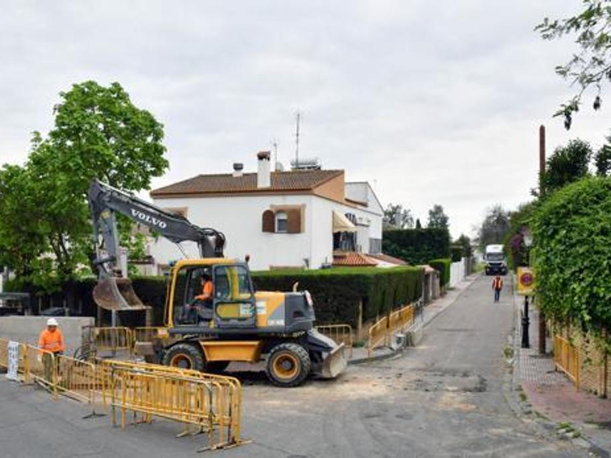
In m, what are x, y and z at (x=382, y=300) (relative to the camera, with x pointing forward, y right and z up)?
(27.37, 2.94, -2.71)

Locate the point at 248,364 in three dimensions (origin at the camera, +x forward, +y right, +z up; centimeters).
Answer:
(1976, -158, -376)

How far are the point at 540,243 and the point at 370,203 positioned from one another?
3791cm

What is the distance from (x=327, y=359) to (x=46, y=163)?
14.3m

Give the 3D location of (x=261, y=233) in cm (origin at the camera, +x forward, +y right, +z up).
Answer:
(3535, -218, -24)

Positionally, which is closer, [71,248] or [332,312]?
[332,312]

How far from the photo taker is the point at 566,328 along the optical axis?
1669 cm

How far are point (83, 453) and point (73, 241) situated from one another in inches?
770

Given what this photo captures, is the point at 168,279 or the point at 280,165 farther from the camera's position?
the point at 280,165

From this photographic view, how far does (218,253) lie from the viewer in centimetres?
1858

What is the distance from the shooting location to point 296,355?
54.1 feet

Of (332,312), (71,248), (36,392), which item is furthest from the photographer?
(71,248)

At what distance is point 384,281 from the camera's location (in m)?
27.3

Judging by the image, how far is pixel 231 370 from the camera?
1884 centimetres

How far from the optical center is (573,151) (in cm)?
1839

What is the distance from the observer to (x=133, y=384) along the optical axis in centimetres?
1194

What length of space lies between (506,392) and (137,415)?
801 cm

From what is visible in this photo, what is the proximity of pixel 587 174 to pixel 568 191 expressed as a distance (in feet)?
9.59

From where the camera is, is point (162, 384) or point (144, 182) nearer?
point (162, 384)

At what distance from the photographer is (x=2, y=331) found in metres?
20.8

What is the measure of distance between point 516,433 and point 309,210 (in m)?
23.3

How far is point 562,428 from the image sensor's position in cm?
1192

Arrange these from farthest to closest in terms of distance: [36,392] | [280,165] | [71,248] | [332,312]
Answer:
1. [280,165]
2. [71,248]
3. [332,312]
4. [36,392]
